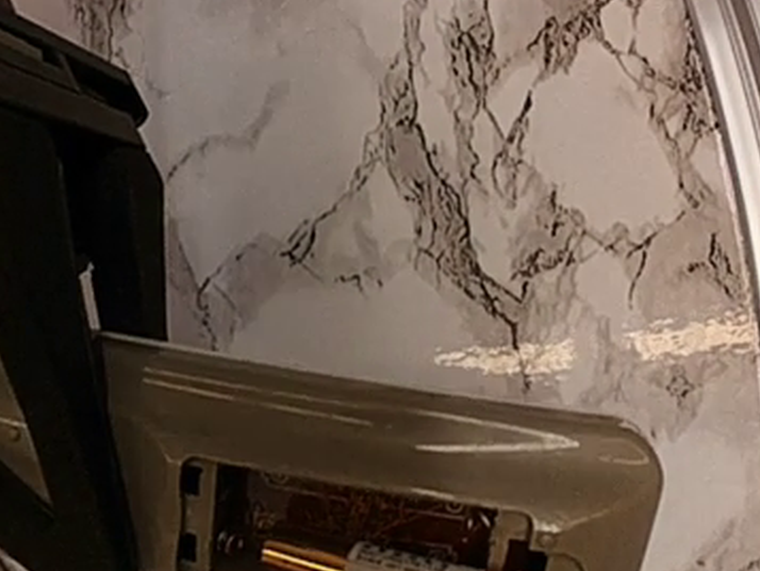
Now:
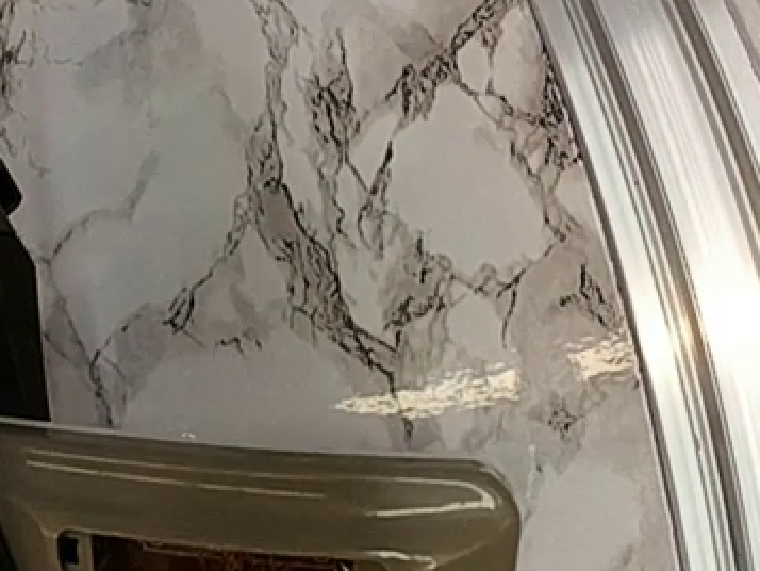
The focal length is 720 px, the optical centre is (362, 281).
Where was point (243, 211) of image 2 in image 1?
[374, 148]
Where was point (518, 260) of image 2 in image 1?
[650, 223]
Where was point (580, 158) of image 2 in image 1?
[716, 127]
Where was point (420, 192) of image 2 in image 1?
[557, 145]
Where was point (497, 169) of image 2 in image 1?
[635, 129]
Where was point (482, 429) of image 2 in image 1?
[600, 388]
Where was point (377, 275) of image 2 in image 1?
[508, 224]
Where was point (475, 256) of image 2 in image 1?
[609, 214]
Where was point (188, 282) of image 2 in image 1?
[310, 214]
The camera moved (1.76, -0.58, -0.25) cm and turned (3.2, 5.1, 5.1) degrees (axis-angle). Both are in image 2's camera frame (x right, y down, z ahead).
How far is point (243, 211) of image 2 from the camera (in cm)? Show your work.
Match in image 1: (374, 148)
Lens distortion: small
Corrected for the turn = (374, 148) rotated by (-3.2, -5.1, -5.1) degrees = (300, 191)
Shift in x = 300 − 243 = 57 px
Pixels from centre = 300 − 362 = -62 px
Depth = (focal length × move right − pixels from centre × move ahead) / shift = (720 × 1.76 − (-62) × (-0.25)) / 57 = (1267.2 − 15.5) / 57 = 1251.7 / 57 = 22.0 cm
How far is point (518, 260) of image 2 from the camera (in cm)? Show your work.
Match in image 1: (650, 223)
Lens distortion: too large to triangulate
Estimated depth ≈ 19.6 cm
